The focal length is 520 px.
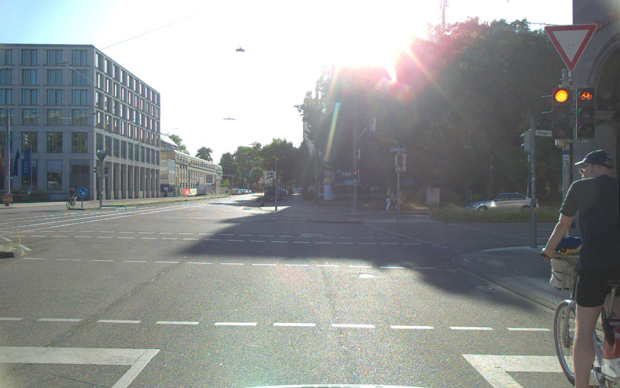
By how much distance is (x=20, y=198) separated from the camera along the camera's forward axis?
6752 centimetres

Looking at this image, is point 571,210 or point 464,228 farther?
point 464,228

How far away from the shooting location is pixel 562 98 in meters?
8.46

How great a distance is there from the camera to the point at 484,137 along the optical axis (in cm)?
4364

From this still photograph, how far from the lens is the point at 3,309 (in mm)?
6728

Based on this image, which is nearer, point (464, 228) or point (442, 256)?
point (442, 256)

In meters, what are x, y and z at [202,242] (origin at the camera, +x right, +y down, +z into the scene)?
(-3.36, 1.46, 15.56)

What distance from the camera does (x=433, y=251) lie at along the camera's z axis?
47.1 ft

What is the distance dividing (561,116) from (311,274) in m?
5.16

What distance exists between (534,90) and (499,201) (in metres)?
14.6

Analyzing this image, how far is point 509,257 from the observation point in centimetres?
1242

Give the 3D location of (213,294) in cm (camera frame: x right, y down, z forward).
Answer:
(-155, 150, 798)

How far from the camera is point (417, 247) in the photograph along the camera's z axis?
1538 cm

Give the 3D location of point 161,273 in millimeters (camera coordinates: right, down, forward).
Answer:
(-2826, 1449, 9625)

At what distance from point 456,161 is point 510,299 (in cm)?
3791

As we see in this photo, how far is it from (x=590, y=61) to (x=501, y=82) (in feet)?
96.0

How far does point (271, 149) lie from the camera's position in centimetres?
7730

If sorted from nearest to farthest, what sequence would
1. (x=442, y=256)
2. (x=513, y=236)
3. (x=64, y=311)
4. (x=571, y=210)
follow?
(x=571, y=210)
(x=64, y=311)
(x=442, y=256)
(x=513, y=236)

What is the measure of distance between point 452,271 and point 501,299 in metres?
2.88

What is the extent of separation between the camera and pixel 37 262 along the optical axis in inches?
425

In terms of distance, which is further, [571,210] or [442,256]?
[442,256]

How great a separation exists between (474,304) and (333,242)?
887cm

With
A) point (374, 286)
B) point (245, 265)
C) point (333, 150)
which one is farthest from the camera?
point (333, 150)
